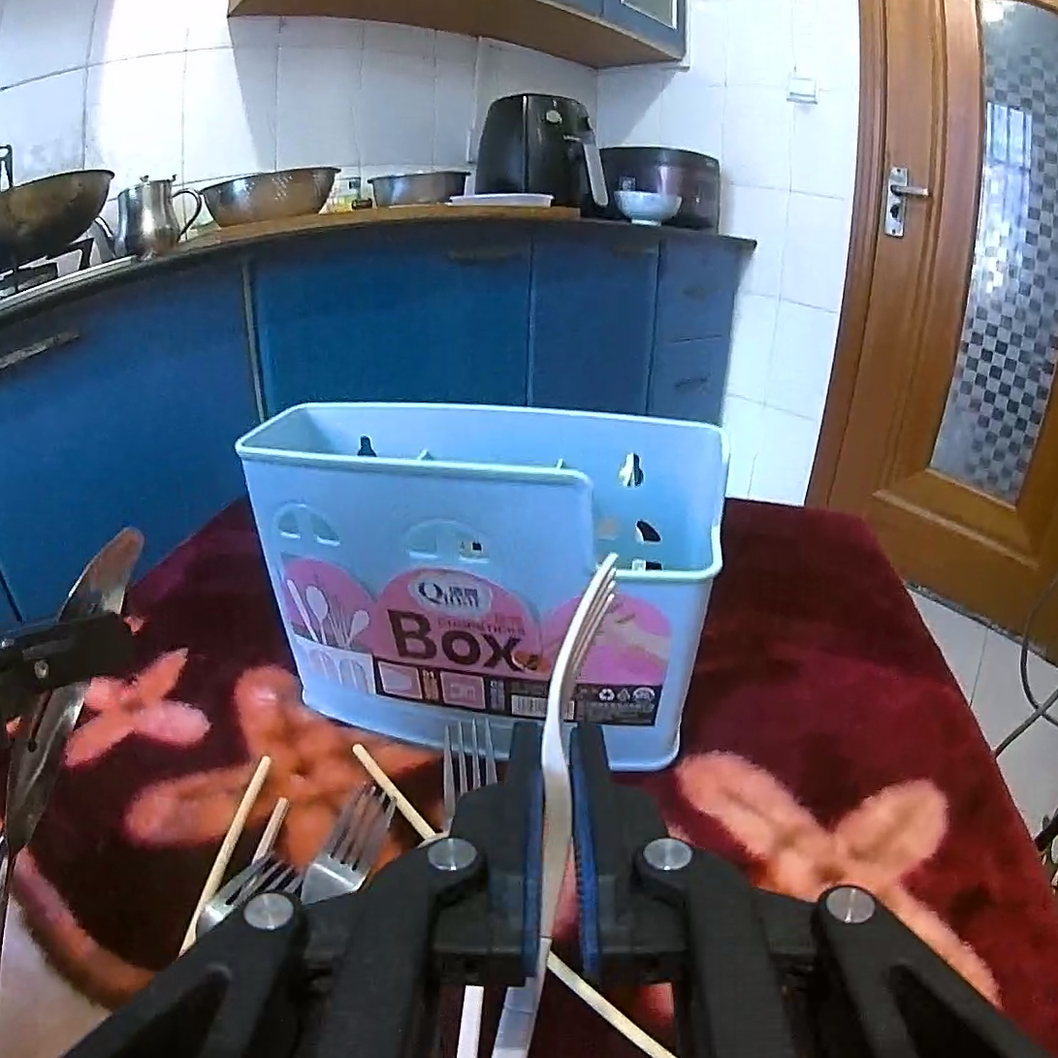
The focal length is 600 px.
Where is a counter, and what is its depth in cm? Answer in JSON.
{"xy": [399, 216], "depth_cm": 64.2}
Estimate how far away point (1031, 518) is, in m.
1.09
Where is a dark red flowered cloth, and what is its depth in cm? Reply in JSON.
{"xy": [802, 654], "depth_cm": 33.0}
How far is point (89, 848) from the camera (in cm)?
18.5
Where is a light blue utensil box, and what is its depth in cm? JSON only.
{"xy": [492, 547], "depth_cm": 20.6}
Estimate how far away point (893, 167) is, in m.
0.95
